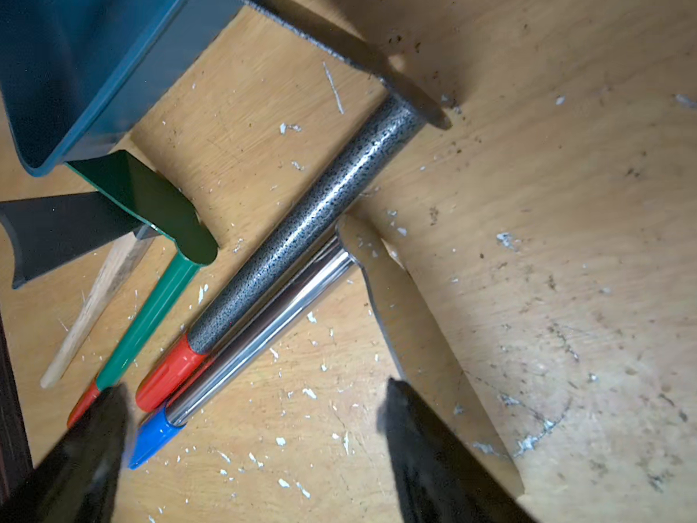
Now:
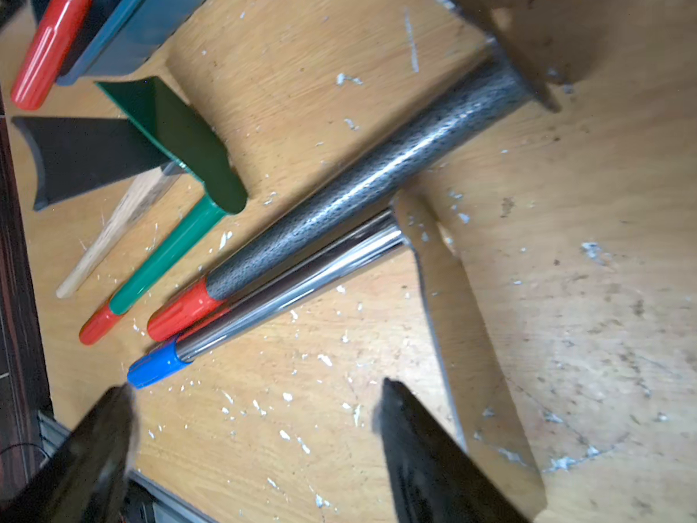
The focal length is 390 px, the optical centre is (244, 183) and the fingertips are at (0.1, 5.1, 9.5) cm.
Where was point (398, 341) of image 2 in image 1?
[370, 358]
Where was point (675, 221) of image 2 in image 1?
[560, 202]
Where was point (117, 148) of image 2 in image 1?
[91, 220]
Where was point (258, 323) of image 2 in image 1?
[242, 369]
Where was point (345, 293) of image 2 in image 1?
[317, 321]
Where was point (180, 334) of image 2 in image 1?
[169, 398]
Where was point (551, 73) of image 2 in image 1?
[444, 99]
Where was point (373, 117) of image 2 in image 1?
[315, 156]
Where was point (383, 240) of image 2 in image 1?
[336, 263]
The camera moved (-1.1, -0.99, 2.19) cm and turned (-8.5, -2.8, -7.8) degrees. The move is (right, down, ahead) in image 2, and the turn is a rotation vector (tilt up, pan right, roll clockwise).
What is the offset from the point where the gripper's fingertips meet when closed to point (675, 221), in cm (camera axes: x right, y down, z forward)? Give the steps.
Match in image 1: (560, 202)
Lens distortion: small
Corrected for the turn = (560, 202) rotated by (8.5, 2.8, 7.8) degrees = (589, 190)
Parallax in x = 589 - 675 = -86 px
Pixels from centre = 589 - 244 = 345 px
Depth = (focal length * move right - pixels from centre * move ahead) / parallax = (390 * (-1.1) - 345 * 2.19) / (-86) = (-429 - 755.55) / (-86) = -1184.55 / (-86) = 13.8 cm
Right of the camera = (x - centre x) * depth / focal length = (675 - 244) * 13.8 / 390 = 15.3 cm
Down from the camera = (y - centre y) * depth / focal length = (221 - 183) * 13.8 / 390 = 1.3 cm
Offset = (right, down, depth) - fingertips = (15.3, 1.3, 13.8) - (0.1, 5.1, 9.5) = (15.2, -3.8, 4.3) cm
Between the fingers? no
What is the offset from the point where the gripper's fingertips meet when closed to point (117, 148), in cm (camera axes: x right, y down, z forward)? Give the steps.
Match in image 1: (91, 220)
Lens distortion: small
Corrected for the turn = (91, 220) rotated by (8.5, 2.8, 7.8) degrees = (113, 143)
Parallax in y = 143 - 148 = -5 px, too small to triangulate
Estimated depth: about 26.8 cm
Right of the camera: about -8.8 cm
Down from the camera: about -2.2 cm
Offset = (right, down, depth) - fingertips = (-8.8, -2.2, 26.8) - (0.1, 5.1, 9.5) = (-8.9, -7.3, 17.3) cm
Between the fingers? no
